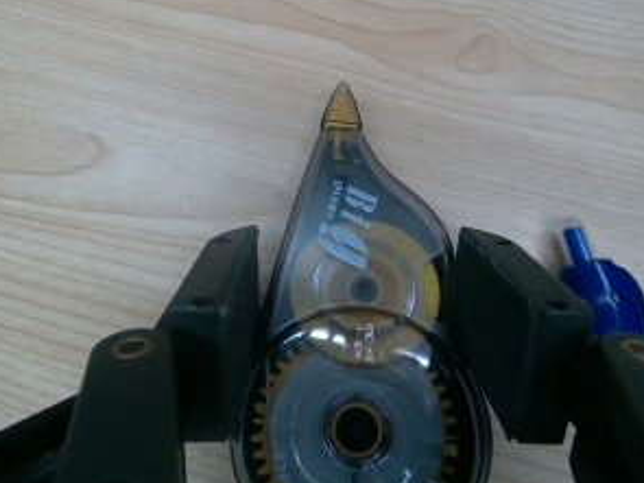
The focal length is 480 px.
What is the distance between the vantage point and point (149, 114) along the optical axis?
127mm

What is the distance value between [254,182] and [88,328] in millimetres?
52

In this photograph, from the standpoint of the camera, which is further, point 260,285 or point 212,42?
point 212,42

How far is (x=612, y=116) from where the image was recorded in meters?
0.129

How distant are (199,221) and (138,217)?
1.5 cm

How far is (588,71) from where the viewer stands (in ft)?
0.439

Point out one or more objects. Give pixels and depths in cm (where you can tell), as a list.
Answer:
- clear smoky correction tape dispenser [350,422]
- blue pen [599,283]: 10.5 cm

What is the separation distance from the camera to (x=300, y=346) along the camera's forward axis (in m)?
0.081

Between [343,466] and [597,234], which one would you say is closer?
[343,466]

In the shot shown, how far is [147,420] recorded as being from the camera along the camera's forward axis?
54 millimetres

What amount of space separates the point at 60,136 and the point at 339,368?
98 millimetres

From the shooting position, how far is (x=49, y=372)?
104 millimetres

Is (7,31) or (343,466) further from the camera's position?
(7,31)

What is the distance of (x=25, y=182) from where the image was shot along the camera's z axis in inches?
4.70

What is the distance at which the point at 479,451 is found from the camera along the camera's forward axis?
0.256 feet

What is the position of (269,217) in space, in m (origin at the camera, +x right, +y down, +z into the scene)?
(-0.013, -0.006, 0.117)

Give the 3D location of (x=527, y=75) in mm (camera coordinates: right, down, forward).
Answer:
(57, -46, 133)
